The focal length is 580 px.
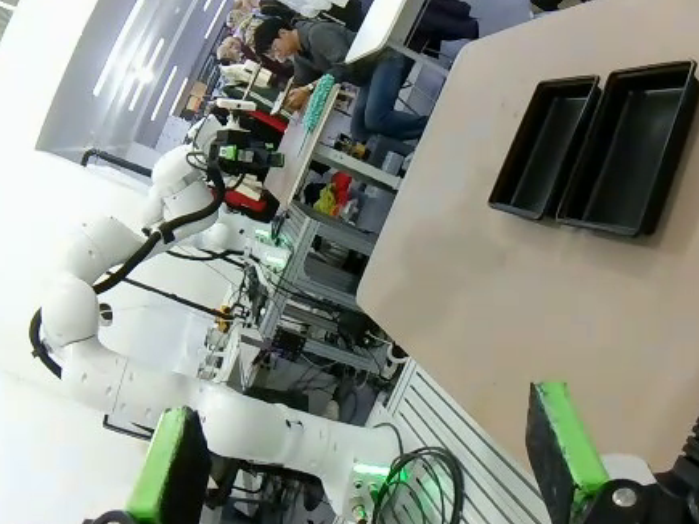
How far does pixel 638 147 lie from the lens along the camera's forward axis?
0.552 meters

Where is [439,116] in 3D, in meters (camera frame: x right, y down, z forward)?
(0.180, -0.295, 1.145)

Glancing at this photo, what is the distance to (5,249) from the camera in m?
3.906

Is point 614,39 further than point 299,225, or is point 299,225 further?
point 299,225

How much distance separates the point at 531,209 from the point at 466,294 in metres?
0.154

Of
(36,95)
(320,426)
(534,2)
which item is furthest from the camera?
(36,95)

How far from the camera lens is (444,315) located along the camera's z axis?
83.2 cm

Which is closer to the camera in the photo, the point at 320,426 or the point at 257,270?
the point at 320,426

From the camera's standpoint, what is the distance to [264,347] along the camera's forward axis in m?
3.003

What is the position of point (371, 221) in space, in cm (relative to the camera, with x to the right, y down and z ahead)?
(15.4, -28.4, 403.3)

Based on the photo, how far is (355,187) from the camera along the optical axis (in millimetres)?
4558

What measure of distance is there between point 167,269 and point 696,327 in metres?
3.072

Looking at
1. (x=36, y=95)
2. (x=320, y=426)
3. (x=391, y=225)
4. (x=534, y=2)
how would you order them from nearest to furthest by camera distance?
(x=320, y=426), (x=391, y=225), (x=534, y=2), (x=36, y=95)

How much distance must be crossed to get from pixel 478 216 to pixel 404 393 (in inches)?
18.82

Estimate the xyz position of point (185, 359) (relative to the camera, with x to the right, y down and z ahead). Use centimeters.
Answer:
(-79.3, 46.6, 271.1)

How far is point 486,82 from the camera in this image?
988 mm

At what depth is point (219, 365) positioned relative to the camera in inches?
109.09

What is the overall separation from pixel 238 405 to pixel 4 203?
3800mm

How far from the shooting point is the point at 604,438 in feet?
1.534

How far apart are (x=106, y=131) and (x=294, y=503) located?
428.7 centimetres

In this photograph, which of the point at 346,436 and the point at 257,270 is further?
the point at 257,270

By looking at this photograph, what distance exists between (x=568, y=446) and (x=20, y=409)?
14.825 ft

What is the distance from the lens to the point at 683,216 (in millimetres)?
468
